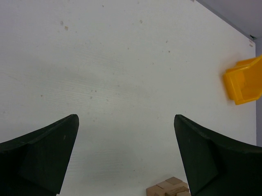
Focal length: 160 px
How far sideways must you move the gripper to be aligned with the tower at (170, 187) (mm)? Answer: 91 to the right
